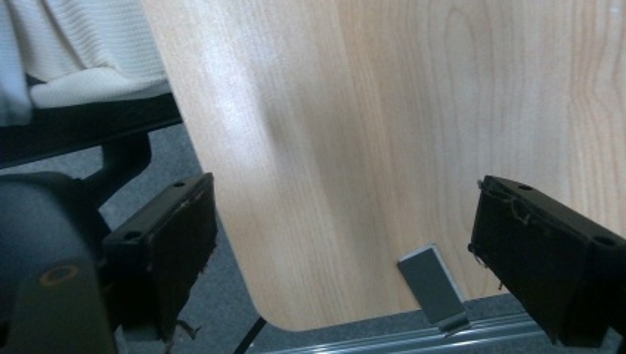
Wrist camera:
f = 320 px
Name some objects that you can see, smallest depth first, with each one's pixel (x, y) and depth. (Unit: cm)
1. black office chair: [68, 280]; 7.1 cm
2. white knit cloth: [80, 52]; 21.0 cm

